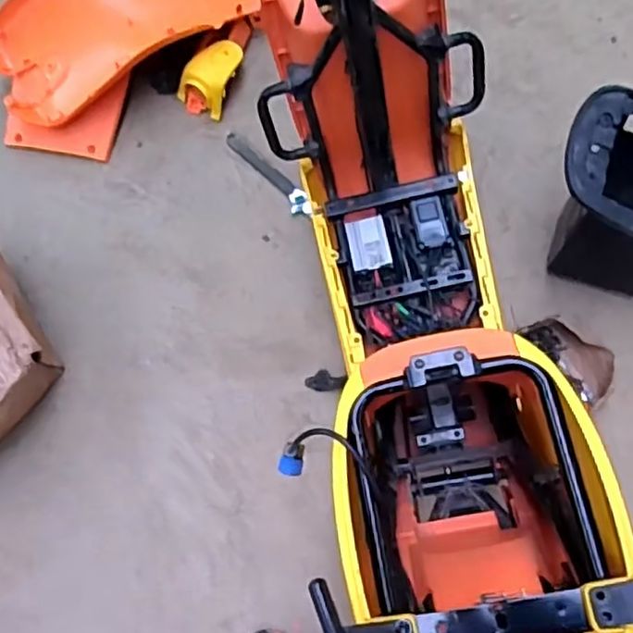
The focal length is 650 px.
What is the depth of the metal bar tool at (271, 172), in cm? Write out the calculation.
Opposite edges: (230, 132), (310, 216)
Real span across the view ≈ 25.2 cm
Apparent span = √((310 - 230)² + (216 - 132)²) = 116 px
Depth = focal length × real span / apparent span = 650 × 25.2 / 116 = 141.2 cm
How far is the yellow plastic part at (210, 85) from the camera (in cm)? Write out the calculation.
Opposite edges: (224, 39), (197, 113)
Real span across the view ≈ 17.5 cm
Apparent span = √((224 - 197)² + (113 - 39)²) = 79 px
Depth = focal length × real span / apparent span = 650 × 17.5 / 79 = 144.0 cm
